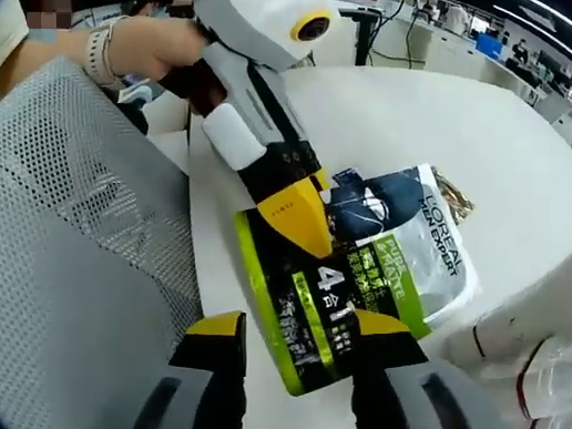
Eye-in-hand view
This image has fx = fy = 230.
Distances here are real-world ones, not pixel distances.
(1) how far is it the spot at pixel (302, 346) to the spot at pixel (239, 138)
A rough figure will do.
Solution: 12cm
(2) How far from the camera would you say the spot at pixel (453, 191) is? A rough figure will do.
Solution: 19cm
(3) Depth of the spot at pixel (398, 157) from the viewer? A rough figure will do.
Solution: 22cm
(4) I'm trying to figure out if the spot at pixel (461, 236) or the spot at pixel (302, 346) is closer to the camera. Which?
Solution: the spot at pixel (302, 346)
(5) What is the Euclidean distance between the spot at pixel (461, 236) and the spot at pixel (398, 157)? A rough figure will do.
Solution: 10cm
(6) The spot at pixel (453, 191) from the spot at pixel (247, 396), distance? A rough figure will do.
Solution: 24cm
